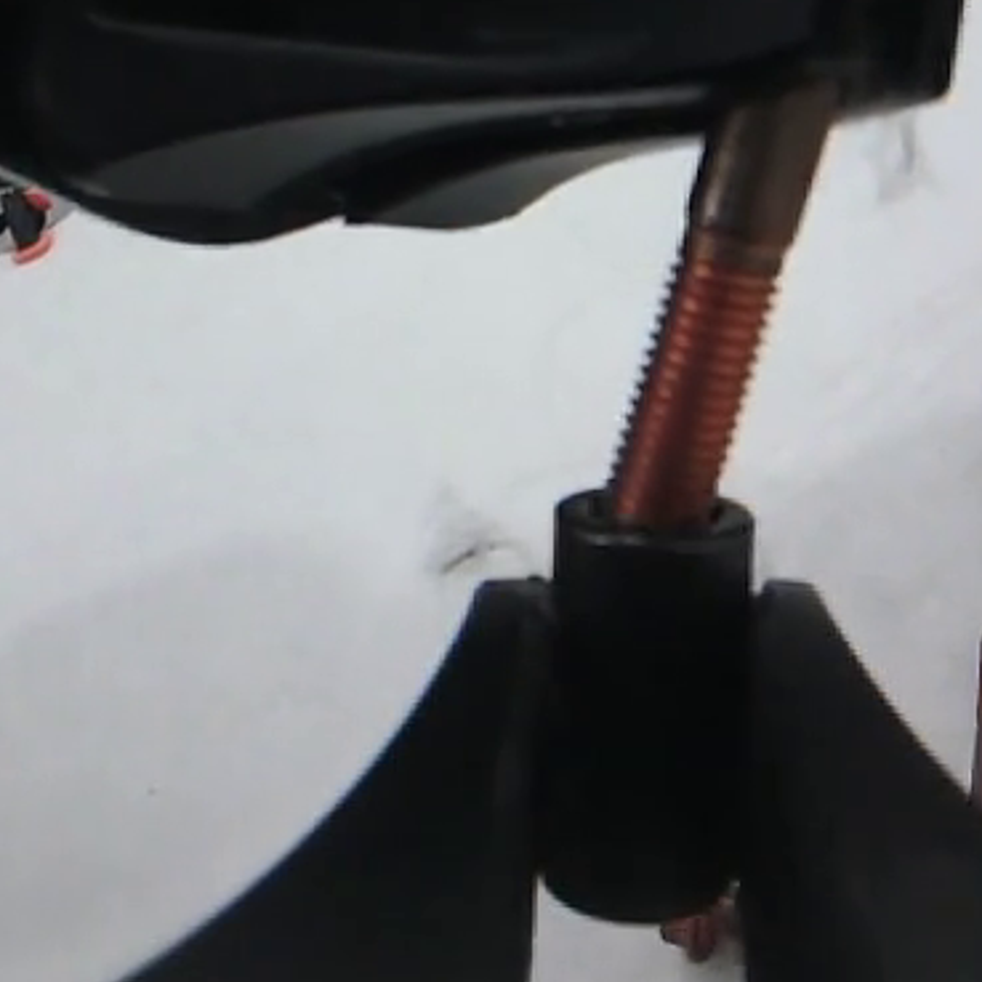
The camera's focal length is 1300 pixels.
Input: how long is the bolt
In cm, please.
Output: Maybe 3.7 centimeters.
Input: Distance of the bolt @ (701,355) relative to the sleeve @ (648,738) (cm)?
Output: 3.1 centimeters or so.
